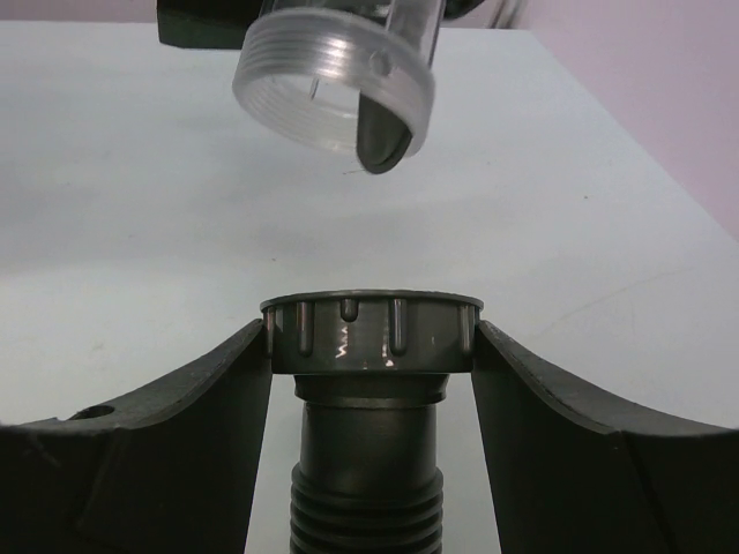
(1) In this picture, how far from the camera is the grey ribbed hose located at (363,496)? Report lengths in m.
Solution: It's about 0.117 meters away.
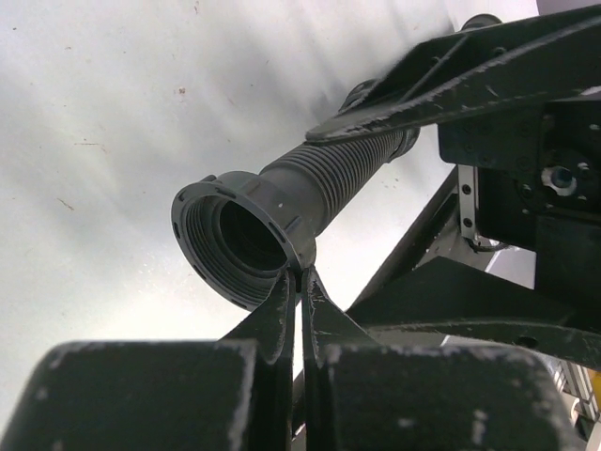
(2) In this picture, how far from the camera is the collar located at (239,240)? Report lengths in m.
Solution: It's about 0.180 meters away.
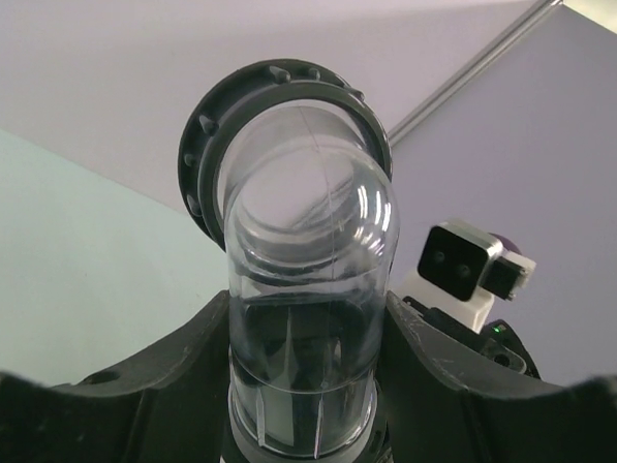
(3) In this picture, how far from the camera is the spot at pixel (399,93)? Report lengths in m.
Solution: It's about 0.849 meters away.
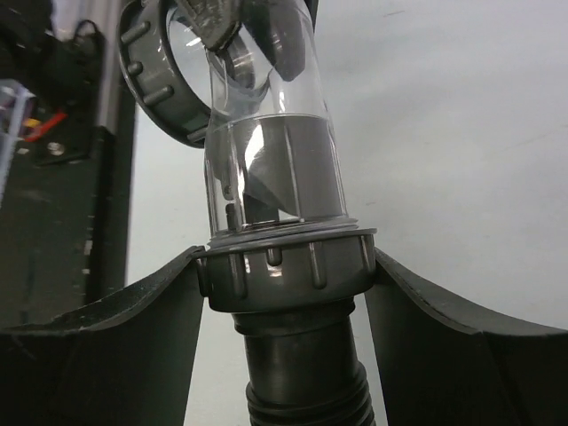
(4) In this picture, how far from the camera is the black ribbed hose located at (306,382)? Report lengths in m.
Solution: It's about 0.111 meters away.
